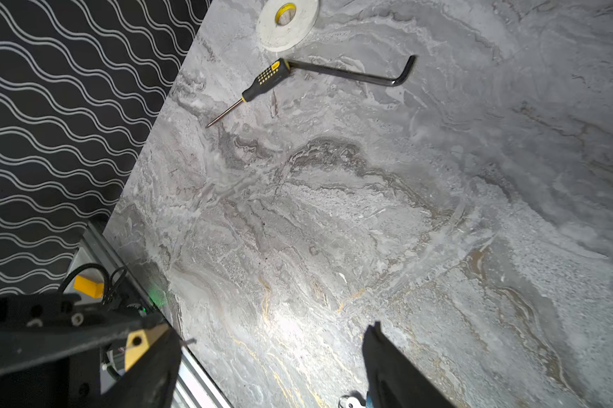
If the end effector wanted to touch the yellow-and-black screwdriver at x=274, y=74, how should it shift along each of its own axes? Right 11 millimeters, up 93 millimeters, forward 379 millimeters
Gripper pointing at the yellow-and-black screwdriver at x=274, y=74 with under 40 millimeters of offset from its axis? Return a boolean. False
